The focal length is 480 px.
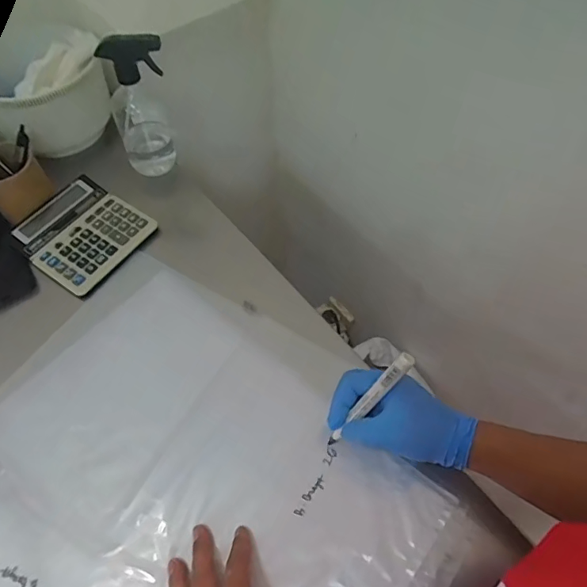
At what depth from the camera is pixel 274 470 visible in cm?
50.7

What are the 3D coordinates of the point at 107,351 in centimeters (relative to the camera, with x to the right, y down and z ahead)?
(-22.8, 7.1, 58.1)

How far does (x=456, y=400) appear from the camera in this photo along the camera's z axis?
0.916 m

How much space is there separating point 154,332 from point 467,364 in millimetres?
550

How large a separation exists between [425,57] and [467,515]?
475mm

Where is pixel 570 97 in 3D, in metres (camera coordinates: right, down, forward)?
(0.259, -0.184, 0.444)

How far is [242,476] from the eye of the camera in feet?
1.657

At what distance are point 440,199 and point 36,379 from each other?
0.592 meters

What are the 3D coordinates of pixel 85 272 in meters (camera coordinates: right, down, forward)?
(-0.281, -0.029, 0.640)

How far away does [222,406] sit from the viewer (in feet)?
1.772

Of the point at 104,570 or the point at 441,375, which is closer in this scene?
the point at 104,570

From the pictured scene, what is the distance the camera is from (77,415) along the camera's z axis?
545mm

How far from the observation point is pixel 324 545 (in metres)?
0.467

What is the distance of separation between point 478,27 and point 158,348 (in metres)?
0.465

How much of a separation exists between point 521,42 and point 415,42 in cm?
13.1

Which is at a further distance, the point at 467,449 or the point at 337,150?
the point at 337,150

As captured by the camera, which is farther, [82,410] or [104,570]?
[82,410]

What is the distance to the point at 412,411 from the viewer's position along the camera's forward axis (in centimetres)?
45.6

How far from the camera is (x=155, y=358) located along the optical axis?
57.0 centimetres

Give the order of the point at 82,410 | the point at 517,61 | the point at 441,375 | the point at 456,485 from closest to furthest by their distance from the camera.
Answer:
1. the point at 517,61
2. the point at 456,485
3. the point at 82,410
4. the point at 441,375

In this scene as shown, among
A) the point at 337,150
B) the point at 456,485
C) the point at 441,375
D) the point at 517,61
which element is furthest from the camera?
the point at 441,375

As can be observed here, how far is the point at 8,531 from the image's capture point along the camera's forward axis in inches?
18.56
